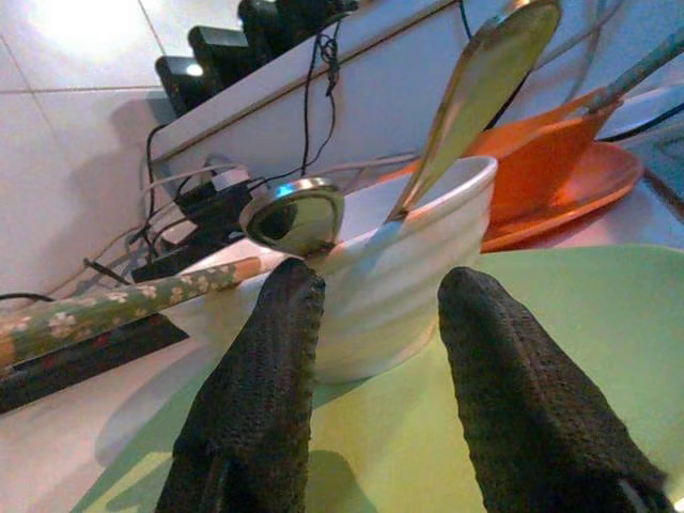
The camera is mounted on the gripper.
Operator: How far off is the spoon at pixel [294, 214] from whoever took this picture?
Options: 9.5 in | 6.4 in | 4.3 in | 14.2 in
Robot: 4.3 in
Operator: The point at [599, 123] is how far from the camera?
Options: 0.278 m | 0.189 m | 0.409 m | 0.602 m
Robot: 0.278 m
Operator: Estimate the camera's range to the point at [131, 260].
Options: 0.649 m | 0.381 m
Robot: 0.649 m
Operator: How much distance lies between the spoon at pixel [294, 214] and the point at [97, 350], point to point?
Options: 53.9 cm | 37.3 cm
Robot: 37.3 cm
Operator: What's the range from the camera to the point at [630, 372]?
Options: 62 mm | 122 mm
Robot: 122 mm
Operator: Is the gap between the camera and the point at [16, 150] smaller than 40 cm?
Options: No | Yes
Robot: No
